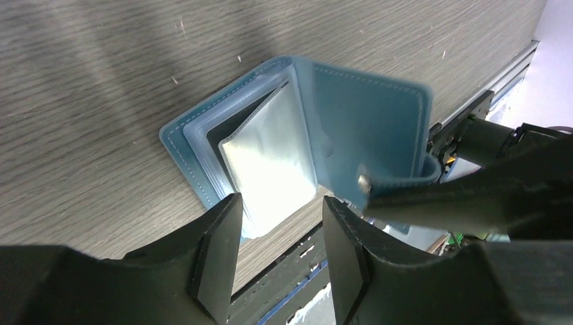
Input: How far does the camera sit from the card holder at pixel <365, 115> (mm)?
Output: About 142 millimetres.
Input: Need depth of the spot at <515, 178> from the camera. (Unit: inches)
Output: About 4.3 inches.
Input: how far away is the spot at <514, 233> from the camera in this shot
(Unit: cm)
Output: About 13.8 centimetres.
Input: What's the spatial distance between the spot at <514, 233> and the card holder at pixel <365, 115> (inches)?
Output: About 3.6 inches.
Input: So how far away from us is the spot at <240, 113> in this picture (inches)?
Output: About 6.1 inches.
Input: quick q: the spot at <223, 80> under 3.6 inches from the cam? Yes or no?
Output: No.
